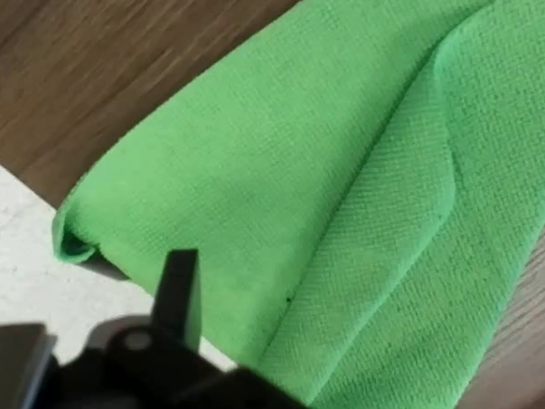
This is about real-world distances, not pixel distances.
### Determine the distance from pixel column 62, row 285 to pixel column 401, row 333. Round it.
94 centimeters

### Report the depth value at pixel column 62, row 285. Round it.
110 centimeters

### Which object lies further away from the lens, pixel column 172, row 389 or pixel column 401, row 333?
pixel column 401, row 333

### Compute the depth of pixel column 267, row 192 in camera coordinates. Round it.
25 centimeters

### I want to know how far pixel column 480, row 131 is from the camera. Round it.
24 centimeters

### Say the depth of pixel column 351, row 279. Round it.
25 centimeters

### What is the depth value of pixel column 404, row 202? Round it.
24 centimeters

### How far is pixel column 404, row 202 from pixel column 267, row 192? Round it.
5 centimeters

